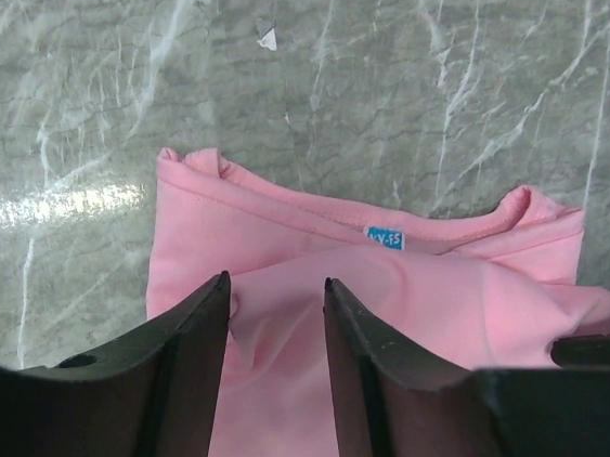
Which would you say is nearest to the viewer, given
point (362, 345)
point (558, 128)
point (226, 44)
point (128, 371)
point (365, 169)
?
point (128, 371)

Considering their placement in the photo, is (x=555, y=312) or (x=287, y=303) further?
(x=555, y=312)

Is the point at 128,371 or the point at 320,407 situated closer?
the point at 128,371

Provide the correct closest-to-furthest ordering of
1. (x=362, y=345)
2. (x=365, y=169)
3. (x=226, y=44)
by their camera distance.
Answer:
(x=362, y=345) → (x=226, y=44) → (x=365, y=169)

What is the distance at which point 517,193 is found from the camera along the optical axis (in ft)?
0.808

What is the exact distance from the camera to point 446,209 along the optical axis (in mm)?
236

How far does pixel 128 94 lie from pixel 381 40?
0.130 meters

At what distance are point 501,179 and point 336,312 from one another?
0.178m

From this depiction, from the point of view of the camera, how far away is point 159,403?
0.071m

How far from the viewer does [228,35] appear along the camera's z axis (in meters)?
0.200

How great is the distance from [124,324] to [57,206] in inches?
2.33

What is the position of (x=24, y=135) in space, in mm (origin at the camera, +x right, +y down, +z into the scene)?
(-119, -39, 175)

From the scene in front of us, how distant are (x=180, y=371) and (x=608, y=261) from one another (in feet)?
0.943

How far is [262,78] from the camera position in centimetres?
20.5

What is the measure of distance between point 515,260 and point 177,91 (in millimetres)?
192

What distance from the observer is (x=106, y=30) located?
0.605 feet

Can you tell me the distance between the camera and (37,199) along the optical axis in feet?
0.580

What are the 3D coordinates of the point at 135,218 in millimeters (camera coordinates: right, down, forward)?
(-76, -5, 189)

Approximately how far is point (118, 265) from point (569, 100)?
0.272 m

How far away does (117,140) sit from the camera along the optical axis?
186mm

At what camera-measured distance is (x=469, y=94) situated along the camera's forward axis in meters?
0.240

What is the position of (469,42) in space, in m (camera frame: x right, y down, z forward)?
(0.092, -0.104, 0.239)

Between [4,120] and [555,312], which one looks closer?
[4,120]
